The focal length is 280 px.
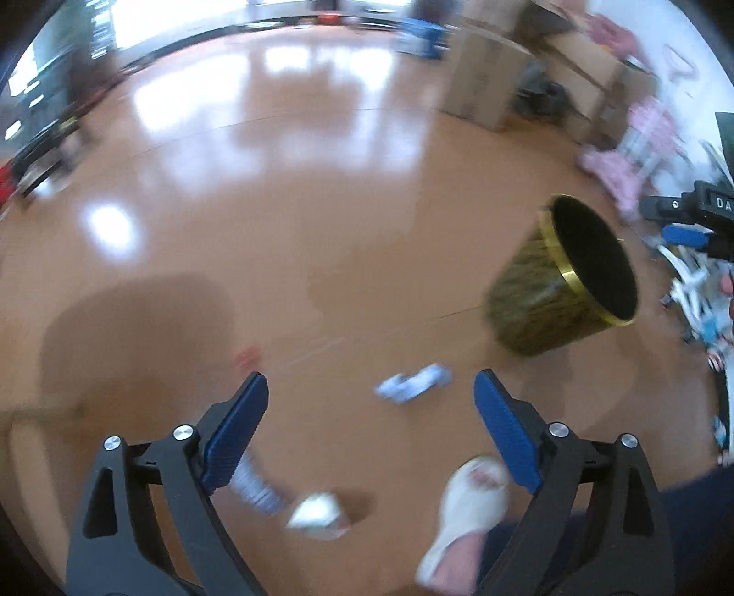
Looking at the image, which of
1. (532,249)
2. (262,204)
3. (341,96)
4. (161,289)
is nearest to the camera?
(532,249)

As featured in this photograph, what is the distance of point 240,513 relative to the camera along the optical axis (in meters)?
0.317

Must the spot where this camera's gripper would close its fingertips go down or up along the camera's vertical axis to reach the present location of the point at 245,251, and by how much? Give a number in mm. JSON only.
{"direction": "up", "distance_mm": 128}

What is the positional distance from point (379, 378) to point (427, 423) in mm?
113

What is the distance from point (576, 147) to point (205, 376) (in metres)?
1.881

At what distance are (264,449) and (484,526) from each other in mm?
360

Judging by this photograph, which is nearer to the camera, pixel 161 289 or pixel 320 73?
pixel 161 289

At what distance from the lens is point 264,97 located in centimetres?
83.2

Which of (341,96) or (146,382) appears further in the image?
(341,96)

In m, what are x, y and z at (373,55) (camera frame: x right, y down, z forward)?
(0.027, -1.461, 1.231)

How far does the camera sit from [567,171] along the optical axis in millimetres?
902

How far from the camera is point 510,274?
0.430 meters

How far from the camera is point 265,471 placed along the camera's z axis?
1.178 feet

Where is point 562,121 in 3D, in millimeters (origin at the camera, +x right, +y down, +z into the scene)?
(1155, -1047, 1130)

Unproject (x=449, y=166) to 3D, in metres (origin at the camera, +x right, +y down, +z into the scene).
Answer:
(0.235, -0.383, 0.736)

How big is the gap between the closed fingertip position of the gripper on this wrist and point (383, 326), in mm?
366

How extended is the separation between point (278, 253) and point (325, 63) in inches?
49.73

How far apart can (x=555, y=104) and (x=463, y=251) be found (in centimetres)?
136.9

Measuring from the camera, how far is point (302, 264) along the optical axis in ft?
1.733

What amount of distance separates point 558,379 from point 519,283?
0.911 ft

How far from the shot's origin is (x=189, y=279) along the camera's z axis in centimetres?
48.1

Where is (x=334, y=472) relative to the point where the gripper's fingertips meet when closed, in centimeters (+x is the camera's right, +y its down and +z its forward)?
(-5.3, 23.9, 24.5)

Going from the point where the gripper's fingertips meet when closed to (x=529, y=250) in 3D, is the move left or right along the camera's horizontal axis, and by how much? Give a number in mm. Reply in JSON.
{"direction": "right", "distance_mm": 240}

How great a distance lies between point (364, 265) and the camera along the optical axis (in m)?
0.544

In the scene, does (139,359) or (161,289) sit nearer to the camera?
(139,359)

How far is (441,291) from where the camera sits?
542 millimetres

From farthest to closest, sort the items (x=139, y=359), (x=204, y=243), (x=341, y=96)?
(x=341, y=96), (x=204, y=243), (x=139, y=359)
